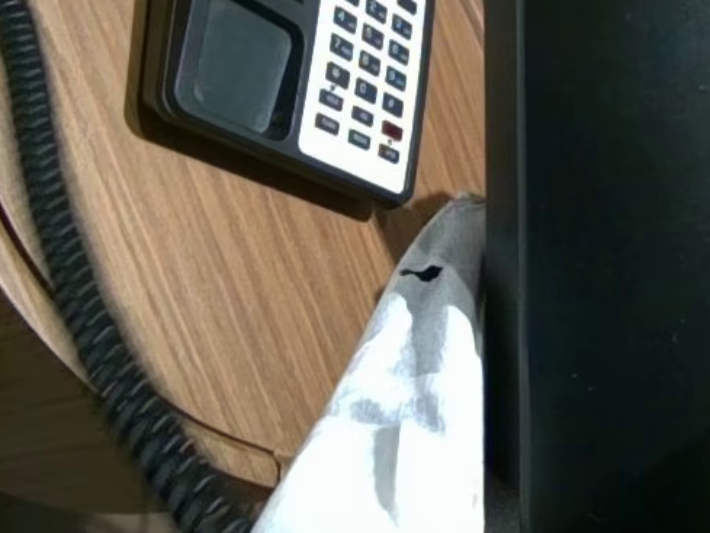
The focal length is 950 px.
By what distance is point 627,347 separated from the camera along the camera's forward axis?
87 millimetres

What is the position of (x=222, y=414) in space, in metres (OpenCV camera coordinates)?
(-0.052, 0.062, 0.414)

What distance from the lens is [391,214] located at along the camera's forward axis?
526 millimetres

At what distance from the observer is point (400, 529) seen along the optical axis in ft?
0.22

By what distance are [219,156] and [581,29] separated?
0.37 m

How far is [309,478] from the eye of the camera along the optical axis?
0.07 metres

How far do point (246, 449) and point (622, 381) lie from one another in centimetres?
34.5

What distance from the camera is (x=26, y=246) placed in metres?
0.37

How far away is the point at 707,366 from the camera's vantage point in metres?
0.09

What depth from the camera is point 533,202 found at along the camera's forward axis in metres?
0.09

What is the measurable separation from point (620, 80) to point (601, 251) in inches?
0.64

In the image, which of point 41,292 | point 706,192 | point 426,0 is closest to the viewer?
point 706,192

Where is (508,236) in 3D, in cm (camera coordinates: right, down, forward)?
(1.5, -0.3, 9.0)

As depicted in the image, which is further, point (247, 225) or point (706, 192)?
point (247, 225)

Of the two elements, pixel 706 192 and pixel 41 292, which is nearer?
pixel 706 192

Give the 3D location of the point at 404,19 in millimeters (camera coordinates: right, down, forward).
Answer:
(27, -128, 499)

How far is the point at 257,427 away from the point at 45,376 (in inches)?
3.60

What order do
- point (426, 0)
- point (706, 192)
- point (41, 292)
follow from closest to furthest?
point (706, 192)
point (41, 292)
point (426, 0)

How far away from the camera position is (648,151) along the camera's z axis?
8.6 centimetres

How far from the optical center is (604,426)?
0.09m

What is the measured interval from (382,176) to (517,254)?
1.292ft

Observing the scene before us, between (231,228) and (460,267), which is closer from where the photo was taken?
(460,267)

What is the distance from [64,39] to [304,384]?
175 mm
